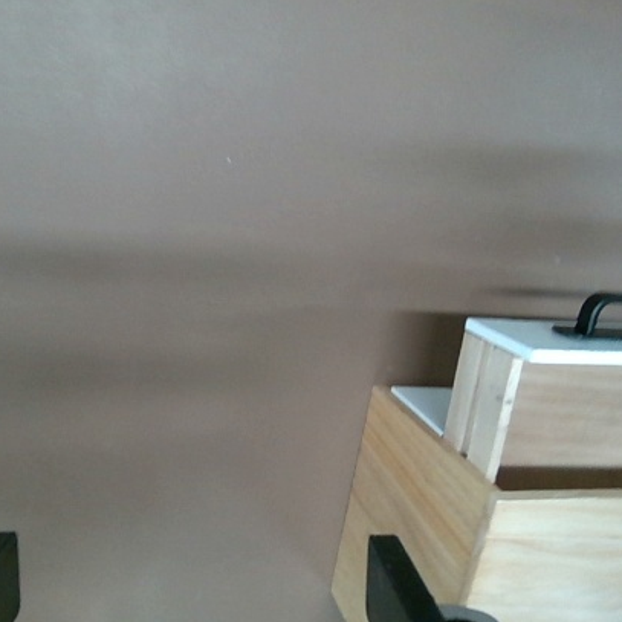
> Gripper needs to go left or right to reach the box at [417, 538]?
Looks like right.
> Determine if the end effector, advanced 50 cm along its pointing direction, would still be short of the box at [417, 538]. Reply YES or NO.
NO
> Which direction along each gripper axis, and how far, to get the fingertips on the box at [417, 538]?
Move the gripper 16.6 cm to the right, 14.9 cm down and 32.3 cm forward.
